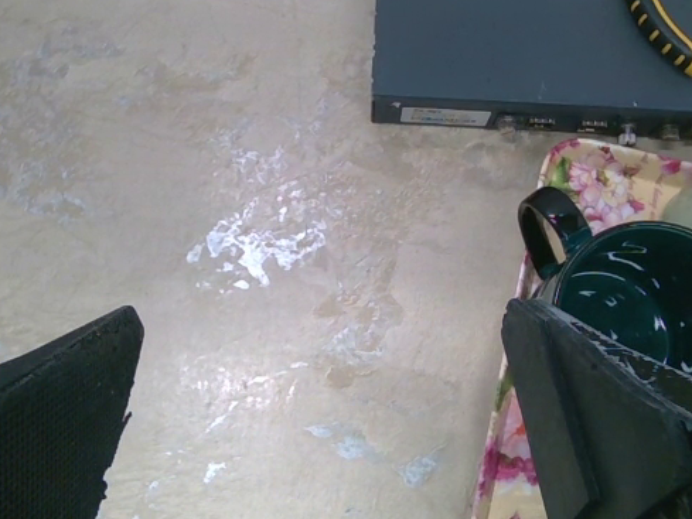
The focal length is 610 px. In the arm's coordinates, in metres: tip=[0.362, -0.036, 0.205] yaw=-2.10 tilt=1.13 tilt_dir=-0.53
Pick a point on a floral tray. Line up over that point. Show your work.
Floral tray: at (619, 180)
Where the gripper would land: (349, 362)
Gap right in the picture ≈ 0.156 m
Gap up in the picture ≈ 0.102 m
Picture right, in the arm's axes = (cos(yaw), sin(yaw)) = (cos(-2.10), sin(-2.10)) = (-0.505, -0.863)
Picture up, in the arm's axes = (-sin(yaw), cos(yaw)) = (0.863, -0.505)
Move = gap right · picture right + gap up · picture up = 0.156 · (-0.505, -0.863) + 0.102 · (0.863, -0.505) = (0.009, -0.186) m
New position = tip + move = (0.362, -0.036) + (0.009, -0.186) = (0.371, -0.222) m
Length of the move = √(0.009² + (-0.186)²) = 0.186 m
Lined up already (within 0.02 m)? 0.186 ≥ 0.02, so no
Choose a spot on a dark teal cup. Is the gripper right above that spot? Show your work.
Dark teal cup: at (648, 282)
Where the gripper would land: (349, 362)
Gap right in the picture ≈ 0.150 m
Gap up in the picture ≈ 0.035 m
Picture right, in the arm's axes = (cos(yaw), sin(yaw)) = (cos(-2.10), sin(-2.10)) = (-0.505, -0.863)
Picture up, in the arm's axes = (-sin(yaw), cos(yaw)) = (0.863, -0.505)
Move = gap right · picture right + gap up · picture up = 0.150 · (-0.505, -0.863) + 0.035 · (0.863, -0.505) = (-0.046, -0.147) m
New position = tip + move = (0.362, -0.036) + (-0.046, -0.147) = (0.316, -0.183) m
Length of the move = √((-0.046)² + (-0.147)²) = 0.154 m
Lined up (within 0.02 m)? 0.154 ≥ 0.02, so no
